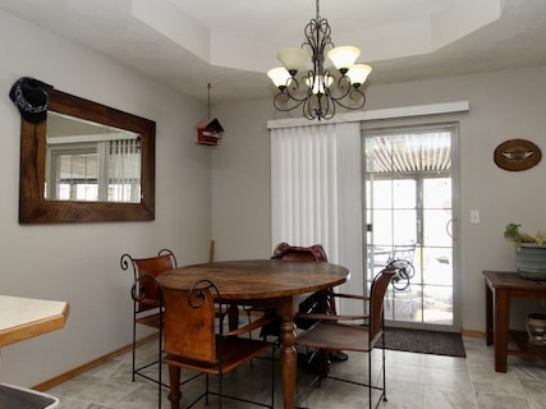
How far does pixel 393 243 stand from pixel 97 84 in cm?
306

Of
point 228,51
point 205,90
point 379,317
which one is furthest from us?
point 205,90

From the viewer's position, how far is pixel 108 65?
334cm

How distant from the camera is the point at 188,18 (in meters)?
3.21

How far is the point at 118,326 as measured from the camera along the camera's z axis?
342 cm

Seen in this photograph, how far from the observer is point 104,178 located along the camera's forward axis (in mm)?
3303

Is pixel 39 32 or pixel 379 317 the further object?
pixel 39 32

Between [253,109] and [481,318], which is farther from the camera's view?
[253,109]

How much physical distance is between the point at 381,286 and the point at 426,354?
145 centimetres

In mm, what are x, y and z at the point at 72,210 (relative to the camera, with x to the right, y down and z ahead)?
(-1460, 42, 2989)

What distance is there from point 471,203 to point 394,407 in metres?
2.12

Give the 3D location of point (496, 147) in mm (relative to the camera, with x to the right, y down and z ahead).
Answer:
(2065, -524, 3609)

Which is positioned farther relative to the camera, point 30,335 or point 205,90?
point 205,90

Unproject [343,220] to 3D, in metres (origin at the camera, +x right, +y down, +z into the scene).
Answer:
(0.73, 0.16, 4.11)

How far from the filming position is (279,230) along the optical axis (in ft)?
14.4

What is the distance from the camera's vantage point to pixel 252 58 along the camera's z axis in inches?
144

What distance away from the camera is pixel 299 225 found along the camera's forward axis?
432 cm

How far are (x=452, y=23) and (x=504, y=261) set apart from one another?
6.97ft

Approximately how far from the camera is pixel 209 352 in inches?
74.8

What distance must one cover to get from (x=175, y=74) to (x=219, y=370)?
2.78 m

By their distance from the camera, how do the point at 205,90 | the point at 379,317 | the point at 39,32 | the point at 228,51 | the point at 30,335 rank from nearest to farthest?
the point at 30,335 → the point at 379,317 → the point at 39,32 → the point at 228,51 → the point at 205,90

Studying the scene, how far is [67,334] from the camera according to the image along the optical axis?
9.65ft

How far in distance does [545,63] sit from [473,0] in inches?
45.7
